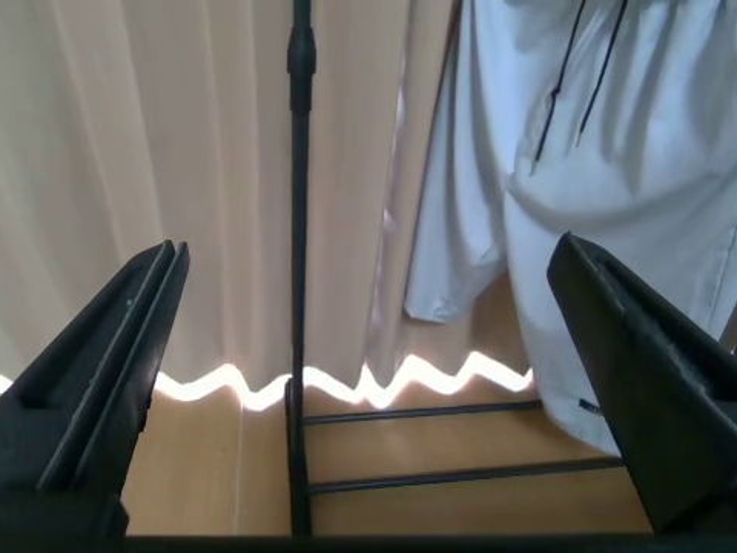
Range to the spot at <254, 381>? It's about 1142 millimetres away.
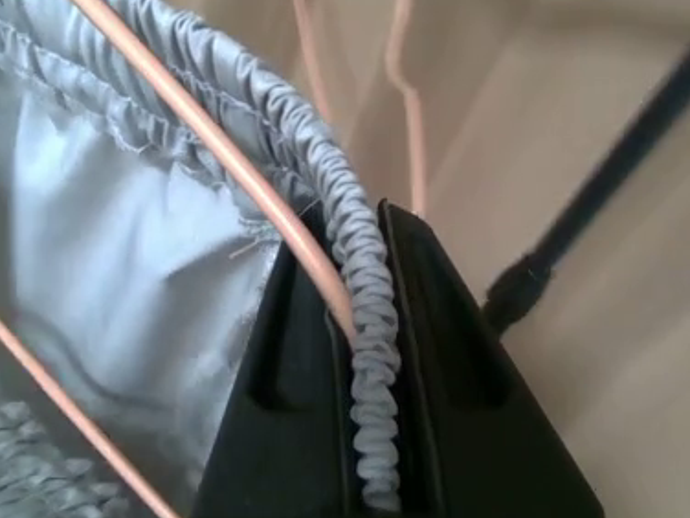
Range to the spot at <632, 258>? It's about 634 millimetres away.
